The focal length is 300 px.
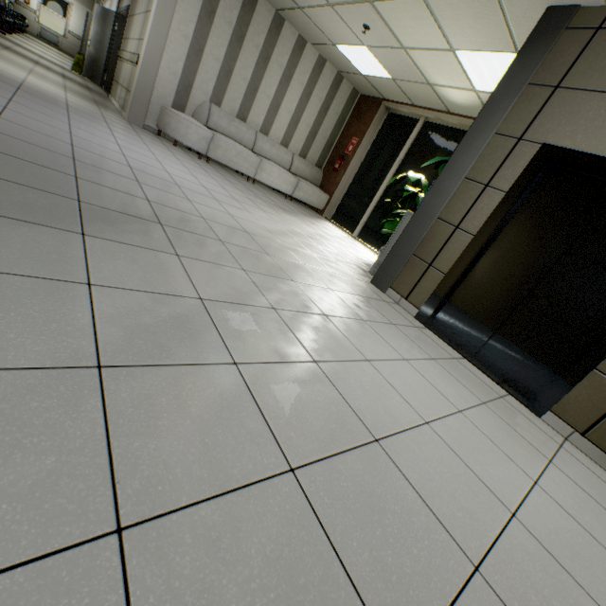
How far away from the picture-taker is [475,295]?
3.33 metres

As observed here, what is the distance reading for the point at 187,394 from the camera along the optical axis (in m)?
1.05

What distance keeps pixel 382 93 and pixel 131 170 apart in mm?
6876

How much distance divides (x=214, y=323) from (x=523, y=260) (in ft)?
10.2

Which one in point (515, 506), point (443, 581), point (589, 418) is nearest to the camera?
point (443, 581)

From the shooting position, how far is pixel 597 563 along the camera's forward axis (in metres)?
1.35

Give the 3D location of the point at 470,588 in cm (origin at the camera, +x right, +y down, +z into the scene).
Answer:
(52, 89, 94)

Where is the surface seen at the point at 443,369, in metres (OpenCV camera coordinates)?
(1.19, 0.57, 2.57)

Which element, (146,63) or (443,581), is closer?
(443,581)

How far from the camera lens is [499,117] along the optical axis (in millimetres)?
3230

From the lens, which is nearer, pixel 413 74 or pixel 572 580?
pixel 572 580

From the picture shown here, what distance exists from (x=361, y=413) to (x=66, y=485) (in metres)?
1.13

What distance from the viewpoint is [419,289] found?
368 centimetres

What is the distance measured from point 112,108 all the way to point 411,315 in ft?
25.3

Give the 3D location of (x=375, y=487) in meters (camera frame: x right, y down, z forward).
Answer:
(0.26, 0.67, 1.11)

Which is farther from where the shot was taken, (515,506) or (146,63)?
(146,63)

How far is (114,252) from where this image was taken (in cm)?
161

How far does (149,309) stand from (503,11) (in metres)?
4.84

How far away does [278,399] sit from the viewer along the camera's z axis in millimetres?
1259

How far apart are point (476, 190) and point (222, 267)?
2923mm

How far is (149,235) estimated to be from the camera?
2.01 meters

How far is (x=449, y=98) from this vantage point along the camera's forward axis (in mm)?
5875

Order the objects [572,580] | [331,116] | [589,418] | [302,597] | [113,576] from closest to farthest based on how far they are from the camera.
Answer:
[113,576], [302,597], [572,580], [589,418], [331,116]
